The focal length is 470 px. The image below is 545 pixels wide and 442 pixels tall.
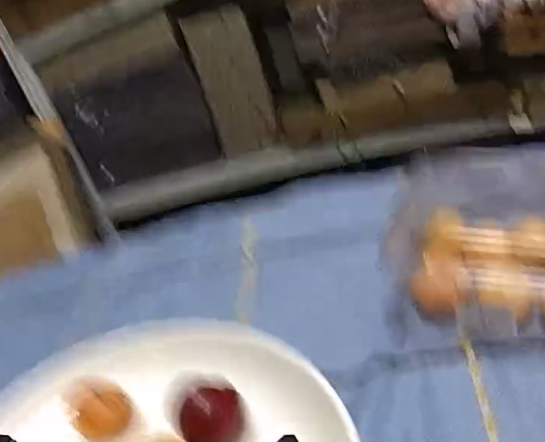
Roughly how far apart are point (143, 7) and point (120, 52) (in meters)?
0.150

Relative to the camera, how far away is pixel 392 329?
30.4cm

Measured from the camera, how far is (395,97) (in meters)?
1.145

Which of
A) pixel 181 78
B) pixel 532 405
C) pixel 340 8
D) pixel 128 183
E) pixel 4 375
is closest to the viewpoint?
pixel 532 405

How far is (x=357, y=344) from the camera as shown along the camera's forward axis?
299 mm

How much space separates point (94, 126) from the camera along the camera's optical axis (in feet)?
4.048

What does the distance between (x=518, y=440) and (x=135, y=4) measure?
116.3 cm

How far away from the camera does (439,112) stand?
3.767 ft

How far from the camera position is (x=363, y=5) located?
1080mm

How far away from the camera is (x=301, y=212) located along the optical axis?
1.533 ft

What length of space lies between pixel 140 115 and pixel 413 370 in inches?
43.98

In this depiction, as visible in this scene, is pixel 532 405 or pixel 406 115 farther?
pixel 406 115

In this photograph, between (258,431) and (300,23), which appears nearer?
(258,431)

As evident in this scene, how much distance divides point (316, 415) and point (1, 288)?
0.477 meters

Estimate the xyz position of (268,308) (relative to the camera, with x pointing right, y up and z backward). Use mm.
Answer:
(-3, -66, -356)

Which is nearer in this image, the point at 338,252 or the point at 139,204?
the point at 338,252

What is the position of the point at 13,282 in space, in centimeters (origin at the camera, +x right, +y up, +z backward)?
(-32.5, -6.9, -52.9)

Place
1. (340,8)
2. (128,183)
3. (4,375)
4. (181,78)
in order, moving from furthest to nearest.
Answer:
1. (128,183)
2. (181,78)
3. (340,8)
4. (4,375)

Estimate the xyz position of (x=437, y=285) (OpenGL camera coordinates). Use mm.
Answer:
(110, -36, -297)

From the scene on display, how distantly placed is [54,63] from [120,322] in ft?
3.408

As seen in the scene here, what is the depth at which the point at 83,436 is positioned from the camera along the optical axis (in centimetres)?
25.5

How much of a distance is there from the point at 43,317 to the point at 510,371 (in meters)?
0.421

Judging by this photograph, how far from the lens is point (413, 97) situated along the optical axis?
114.1cm
